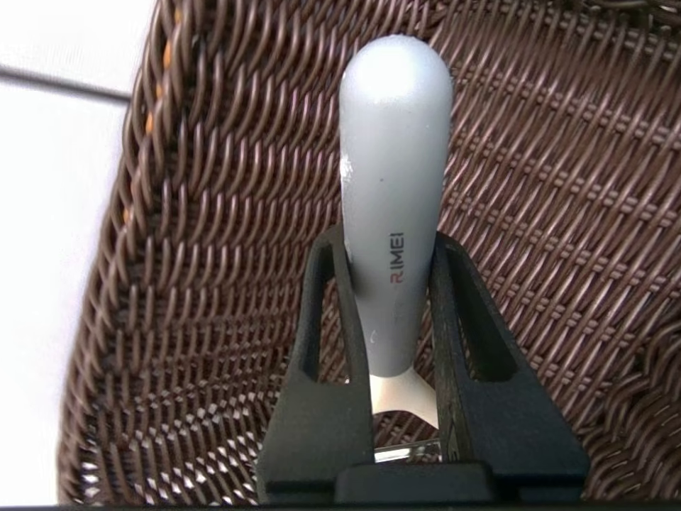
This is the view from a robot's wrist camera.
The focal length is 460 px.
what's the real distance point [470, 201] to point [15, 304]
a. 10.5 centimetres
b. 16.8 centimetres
b
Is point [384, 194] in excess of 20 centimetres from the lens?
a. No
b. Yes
a
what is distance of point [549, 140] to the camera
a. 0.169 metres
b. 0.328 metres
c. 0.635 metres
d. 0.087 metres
a
